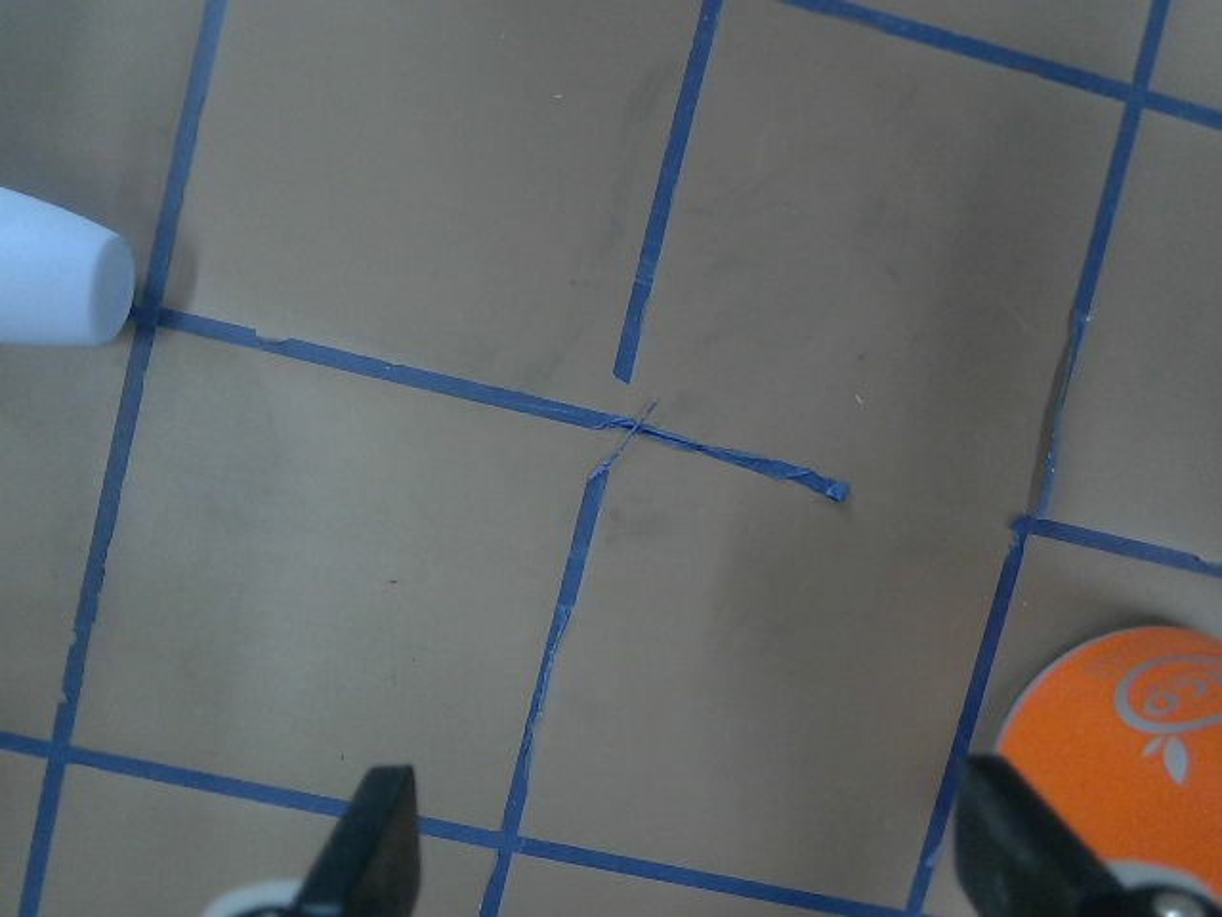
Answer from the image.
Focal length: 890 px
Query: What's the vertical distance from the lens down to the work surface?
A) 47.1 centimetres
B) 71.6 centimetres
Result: A
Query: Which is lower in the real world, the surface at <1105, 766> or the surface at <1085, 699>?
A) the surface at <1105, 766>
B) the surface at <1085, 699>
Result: B
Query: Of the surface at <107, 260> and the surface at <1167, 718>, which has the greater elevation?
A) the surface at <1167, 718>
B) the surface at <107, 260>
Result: A
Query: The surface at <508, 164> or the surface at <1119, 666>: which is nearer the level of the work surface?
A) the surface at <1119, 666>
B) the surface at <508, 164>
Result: B
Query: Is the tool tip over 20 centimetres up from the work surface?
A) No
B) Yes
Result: B
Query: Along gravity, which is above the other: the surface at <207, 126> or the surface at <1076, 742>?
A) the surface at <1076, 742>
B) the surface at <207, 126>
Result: A
